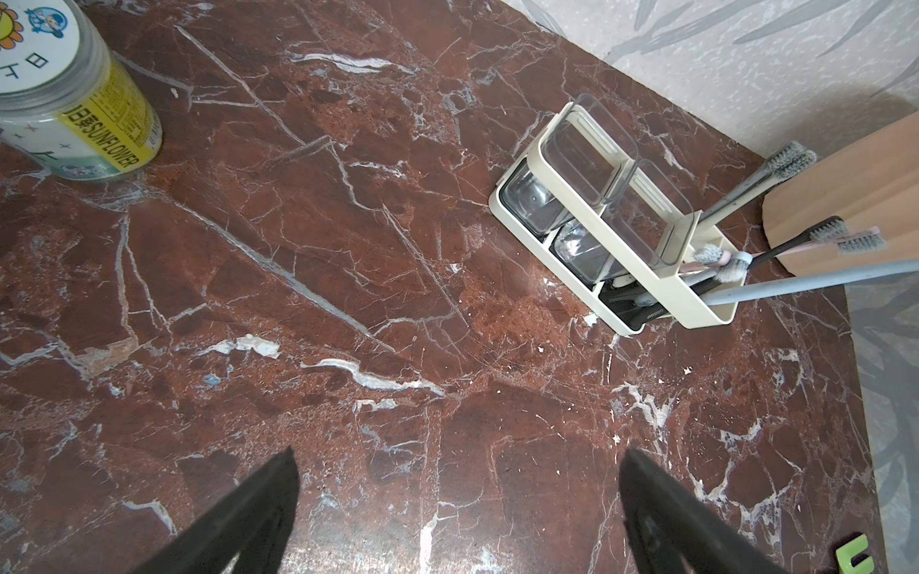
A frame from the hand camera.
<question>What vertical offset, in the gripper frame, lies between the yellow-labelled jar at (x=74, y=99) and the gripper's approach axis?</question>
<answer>From the hand camera's perspective, the yellow-labelled jar at (x=74, y=99) is offset from the gripper centerline by 9.4 centimetres up.</answer>
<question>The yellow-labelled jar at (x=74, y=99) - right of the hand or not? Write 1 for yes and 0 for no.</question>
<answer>0</answer>
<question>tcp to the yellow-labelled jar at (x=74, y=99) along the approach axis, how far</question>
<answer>The approach-axis offset between the TCP and the yellow-labelled jar at (x=74, y=99) is 15.0 centimetres.</answer>
